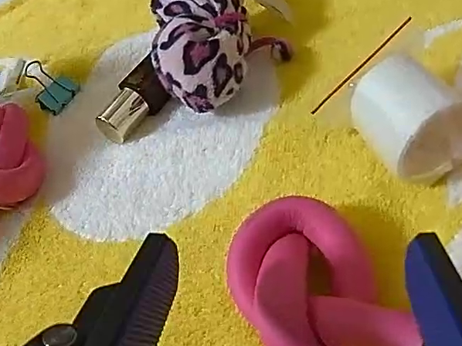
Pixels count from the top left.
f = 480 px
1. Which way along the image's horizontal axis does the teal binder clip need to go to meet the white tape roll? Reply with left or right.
Right
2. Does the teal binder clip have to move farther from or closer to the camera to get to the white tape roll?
Closer
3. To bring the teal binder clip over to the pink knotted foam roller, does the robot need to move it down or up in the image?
Down
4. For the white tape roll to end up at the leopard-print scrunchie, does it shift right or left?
Left
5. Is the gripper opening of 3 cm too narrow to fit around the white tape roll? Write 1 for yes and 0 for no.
1
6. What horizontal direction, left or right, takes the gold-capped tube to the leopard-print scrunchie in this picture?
Right
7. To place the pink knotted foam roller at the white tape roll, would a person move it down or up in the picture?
Up
